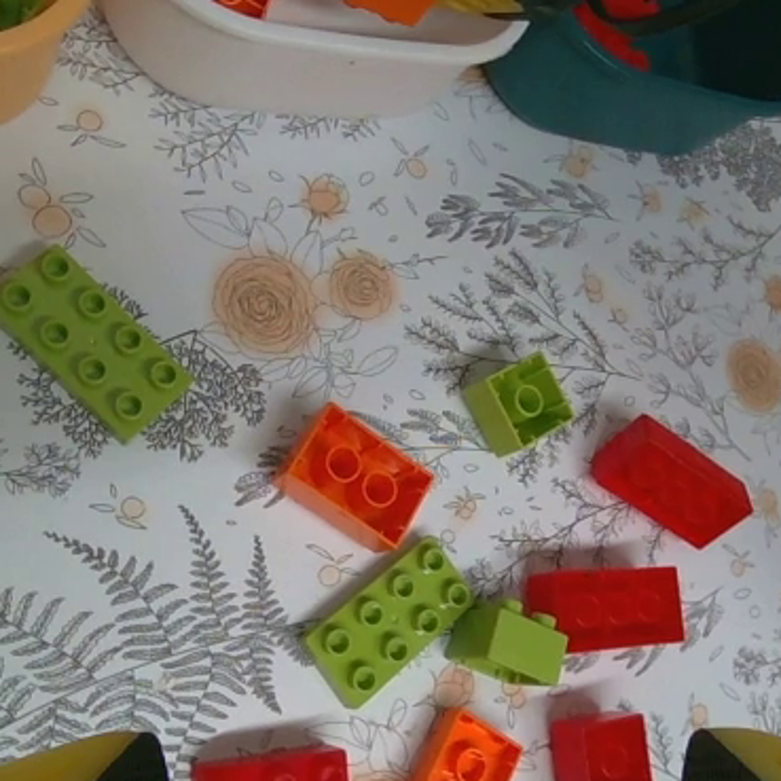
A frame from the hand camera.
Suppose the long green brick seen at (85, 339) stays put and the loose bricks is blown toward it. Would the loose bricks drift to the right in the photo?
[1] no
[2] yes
[1]
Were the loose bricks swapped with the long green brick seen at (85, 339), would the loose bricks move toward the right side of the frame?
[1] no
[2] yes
[1]
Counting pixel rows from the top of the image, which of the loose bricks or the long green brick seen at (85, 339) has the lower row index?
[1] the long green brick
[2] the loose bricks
[1]
